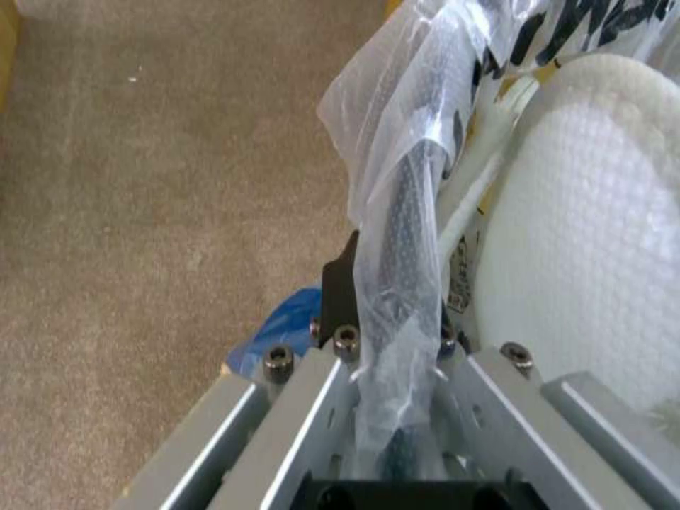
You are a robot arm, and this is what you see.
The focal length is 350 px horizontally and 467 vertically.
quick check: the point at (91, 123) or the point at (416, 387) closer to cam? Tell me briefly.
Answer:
That would be the point at (416, 387).
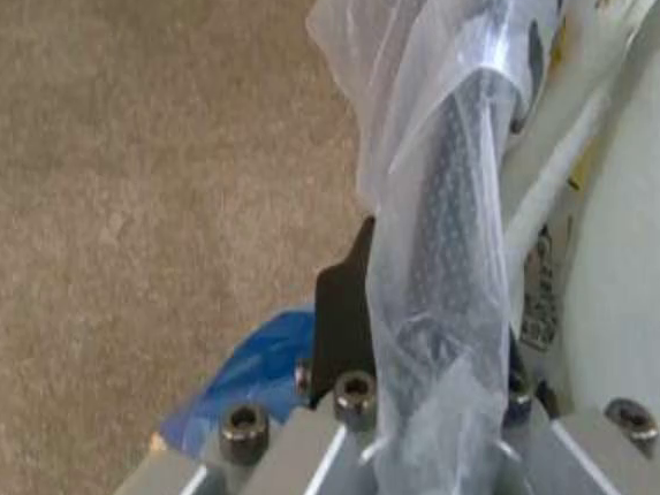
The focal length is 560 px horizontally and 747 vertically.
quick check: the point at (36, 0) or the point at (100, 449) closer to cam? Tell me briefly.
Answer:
That would be the point at (100, 449).
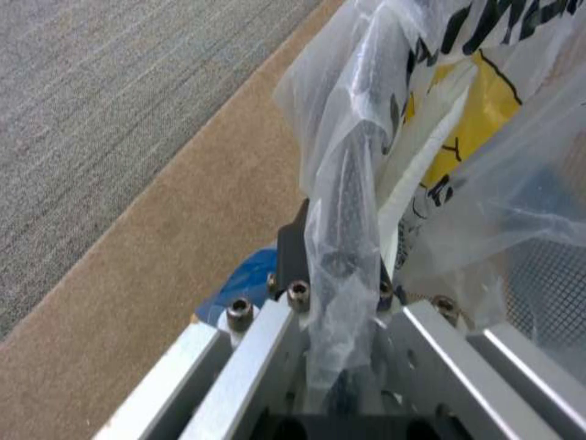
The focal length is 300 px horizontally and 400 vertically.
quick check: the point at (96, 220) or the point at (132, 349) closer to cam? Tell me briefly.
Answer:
That would be the point at (132, 349).
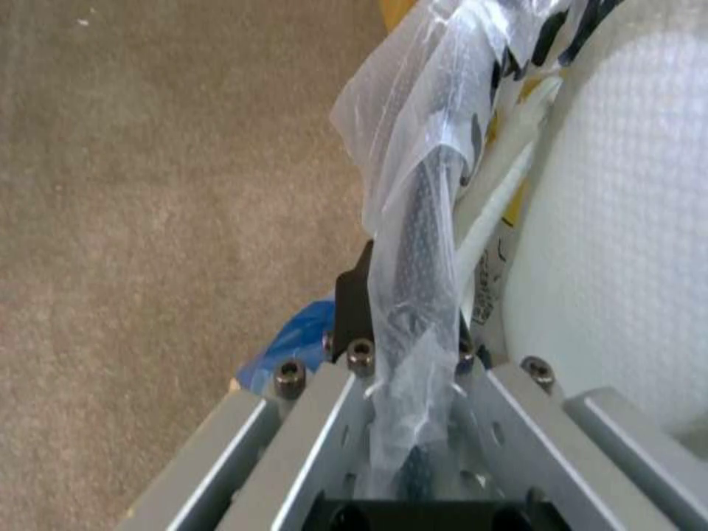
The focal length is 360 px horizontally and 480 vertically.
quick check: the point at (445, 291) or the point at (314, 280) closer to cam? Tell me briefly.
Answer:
That would be the point at (445, 291).
